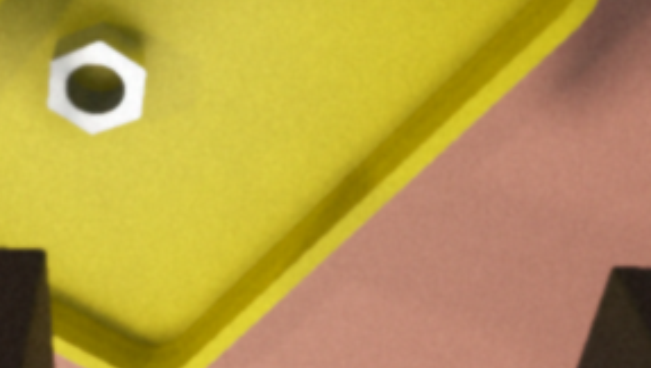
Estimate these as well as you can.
Q: Tell me the distance between the camera and the spot at pixel (441, 3).
A: 137 millimeters
Q: distance camera the nut near (89, 101)
A: 135 millimeters
Q: Which of these is closer to the viewer: the spot at pixel (516, 132) or the tray near (250, 21)?
A: The tray near (250, 21)
Q: The spot at pixel (377, 103) is how far from the camera?
A: 146 millimeters
Q: what depth is the spot at pixel (291, 205) at
A: 155 millimeters
